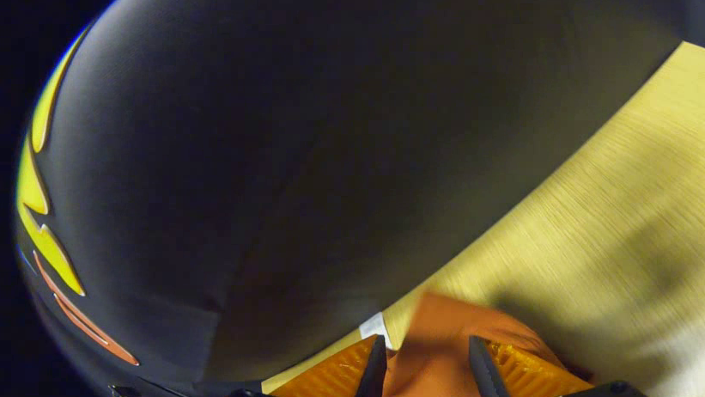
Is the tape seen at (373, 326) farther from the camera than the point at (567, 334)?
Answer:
Yes
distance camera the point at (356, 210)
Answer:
From the lens, the point at (356, 210) is about 15.7 centimetres away.
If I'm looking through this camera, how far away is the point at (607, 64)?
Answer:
The distance between the camera and the point at (607, 64) comes out to 11.0 centimetres.
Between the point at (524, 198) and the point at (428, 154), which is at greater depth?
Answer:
Of the point at (524, 198) and the point at (428, 154), the more distant from the viewpoint is the point at (524, 198).
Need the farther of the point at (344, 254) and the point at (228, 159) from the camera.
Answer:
Between the point at (344, 254) and the point at (228, 159), the object deeper in the scene is the point at (344, 254).
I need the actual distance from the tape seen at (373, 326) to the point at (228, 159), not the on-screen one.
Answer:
The point at (228, 159) lies at a distance from the tape seen at (373, 326) of about 27.8 centimetres.
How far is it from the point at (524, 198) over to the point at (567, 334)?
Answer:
The direct distance between the point at (524, 198) and the point at (567, 334) works out to 14.4 centimetres.
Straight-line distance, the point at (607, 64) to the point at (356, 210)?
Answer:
As the crow flies, the point at (607, 64) to the point at (356, 210) is 21.5 centimetres.
